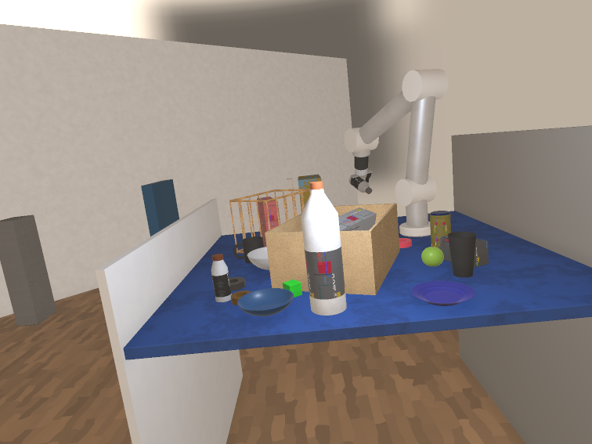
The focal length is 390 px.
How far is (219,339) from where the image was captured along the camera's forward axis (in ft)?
2.839

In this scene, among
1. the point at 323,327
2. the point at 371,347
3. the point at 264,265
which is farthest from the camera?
the point at 371,347

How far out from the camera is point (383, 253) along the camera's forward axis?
3.651ft

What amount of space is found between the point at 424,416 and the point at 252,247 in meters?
1.060

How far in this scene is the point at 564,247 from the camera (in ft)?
3.735

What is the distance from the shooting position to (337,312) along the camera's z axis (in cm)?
92.7

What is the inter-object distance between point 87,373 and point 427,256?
216.8 cm

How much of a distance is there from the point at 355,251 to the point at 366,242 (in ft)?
0.124

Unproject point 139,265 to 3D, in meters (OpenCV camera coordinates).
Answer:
(-0.401, 0.113, 0.999)

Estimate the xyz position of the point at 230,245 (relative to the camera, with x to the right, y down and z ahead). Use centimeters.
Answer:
(-29.1, 10.5, 173.6)

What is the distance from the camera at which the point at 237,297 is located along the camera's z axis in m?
1.046

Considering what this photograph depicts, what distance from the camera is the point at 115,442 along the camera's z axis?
1722 millimetres

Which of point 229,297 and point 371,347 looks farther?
point 371,347

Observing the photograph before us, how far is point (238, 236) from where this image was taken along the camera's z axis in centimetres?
189.7

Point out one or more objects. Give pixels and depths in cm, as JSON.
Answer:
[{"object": "cube", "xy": [293, 287], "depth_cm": 105.0}, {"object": "can", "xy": [439, 226], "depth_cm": 132.5}, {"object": "bottle", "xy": [323, 254], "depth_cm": 89.6}]

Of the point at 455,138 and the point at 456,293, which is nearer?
the point at 456,293

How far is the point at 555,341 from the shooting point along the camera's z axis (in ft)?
4.045

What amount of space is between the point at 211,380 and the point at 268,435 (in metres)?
0.390
